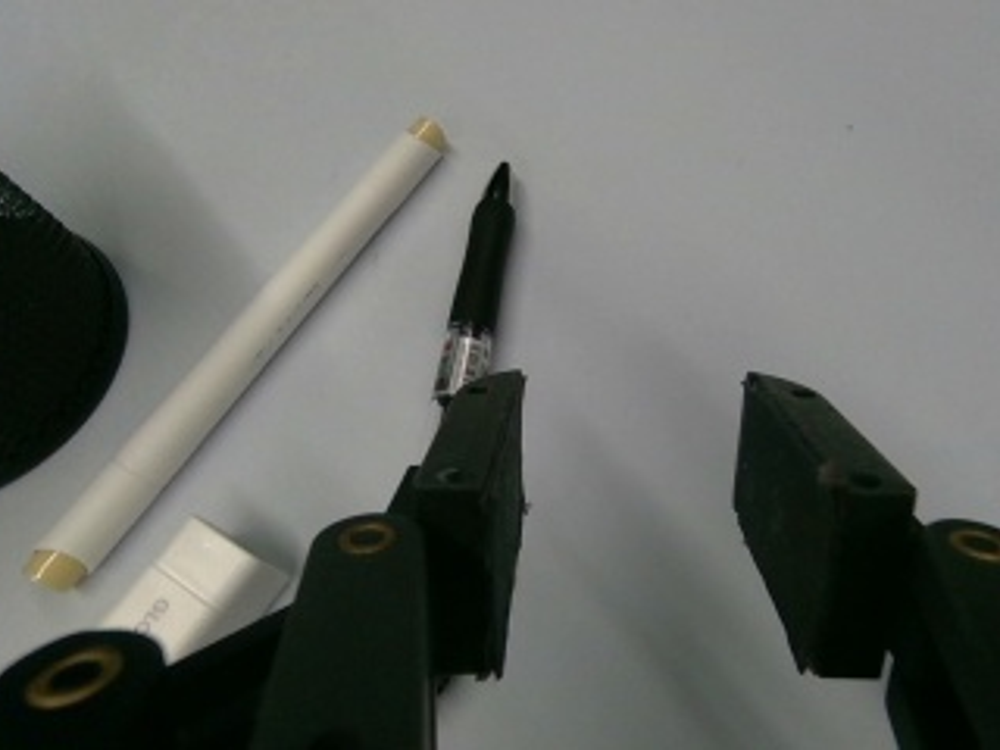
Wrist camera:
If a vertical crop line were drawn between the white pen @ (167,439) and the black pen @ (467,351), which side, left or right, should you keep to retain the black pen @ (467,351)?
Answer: Right
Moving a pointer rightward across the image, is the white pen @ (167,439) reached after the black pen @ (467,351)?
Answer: No
